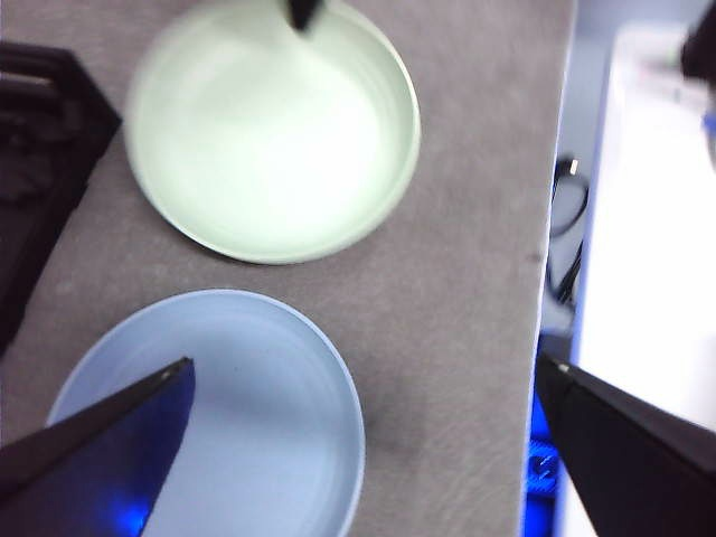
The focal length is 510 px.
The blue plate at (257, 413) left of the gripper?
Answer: Yes.
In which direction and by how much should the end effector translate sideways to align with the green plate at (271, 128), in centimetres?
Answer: left 7.9
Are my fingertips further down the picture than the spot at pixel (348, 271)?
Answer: Yes.
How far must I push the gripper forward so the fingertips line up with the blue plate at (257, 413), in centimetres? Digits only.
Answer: 16.2
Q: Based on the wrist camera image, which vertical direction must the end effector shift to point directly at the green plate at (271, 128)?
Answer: up
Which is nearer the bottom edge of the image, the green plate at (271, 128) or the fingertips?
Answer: The fingertips.
